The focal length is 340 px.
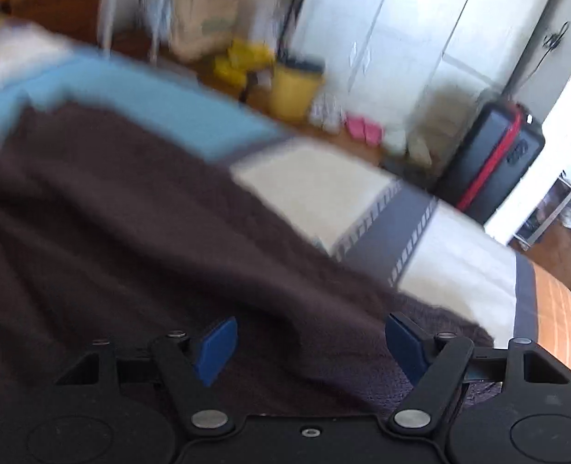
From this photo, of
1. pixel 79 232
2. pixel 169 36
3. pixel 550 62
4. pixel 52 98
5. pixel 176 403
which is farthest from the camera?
pixel 169 36

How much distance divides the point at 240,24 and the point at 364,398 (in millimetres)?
1921

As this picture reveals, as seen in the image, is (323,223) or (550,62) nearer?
(323,223)

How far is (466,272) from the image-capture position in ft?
1.036

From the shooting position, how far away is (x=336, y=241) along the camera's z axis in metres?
0.295

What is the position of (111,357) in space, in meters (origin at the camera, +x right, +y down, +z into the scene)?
(-0.046, 0.032, 0.077)

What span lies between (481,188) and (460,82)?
903 millimetres

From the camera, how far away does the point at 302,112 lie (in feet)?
4.754

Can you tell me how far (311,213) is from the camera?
0.318 m

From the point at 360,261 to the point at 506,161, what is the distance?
78.9 centimetres

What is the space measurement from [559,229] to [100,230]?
7.535 ft

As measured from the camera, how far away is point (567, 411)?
4.4 centimetres

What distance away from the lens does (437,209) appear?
39.6cm

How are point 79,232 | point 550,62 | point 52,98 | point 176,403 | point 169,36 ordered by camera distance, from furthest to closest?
1. point 169,36
2. point 550,62
3. point 52,98
4. point 79,232
5. point 176,403

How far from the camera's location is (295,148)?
15.93 inches

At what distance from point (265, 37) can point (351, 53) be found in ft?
1.545

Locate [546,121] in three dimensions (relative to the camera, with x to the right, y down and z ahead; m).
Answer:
(0.802, -0.356, 0.802)

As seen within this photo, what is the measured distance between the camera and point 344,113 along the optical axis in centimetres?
159.0

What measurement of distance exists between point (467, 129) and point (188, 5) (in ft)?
4.058

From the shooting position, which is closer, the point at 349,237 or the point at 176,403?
the point at 176,403

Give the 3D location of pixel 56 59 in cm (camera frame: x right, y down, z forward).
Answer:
(-45.5, -33.9, 50.1)

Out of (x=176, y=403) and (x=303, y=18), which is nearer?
(x=176, y=403)

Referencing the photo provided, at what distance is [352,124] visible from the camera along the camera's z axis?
61.09 inches
